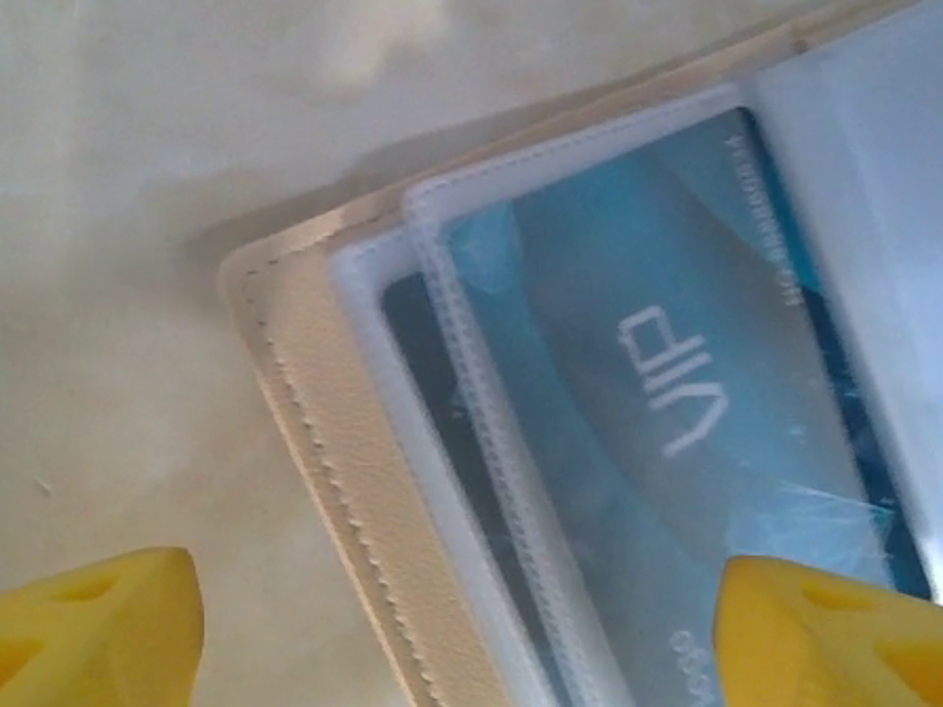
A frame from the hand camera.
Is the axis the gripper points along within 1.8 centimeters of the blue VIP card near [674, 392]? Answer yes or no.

no

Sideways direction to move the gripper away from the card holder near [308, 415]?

right

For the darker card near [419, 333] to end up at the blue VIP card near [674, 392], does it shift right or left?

right

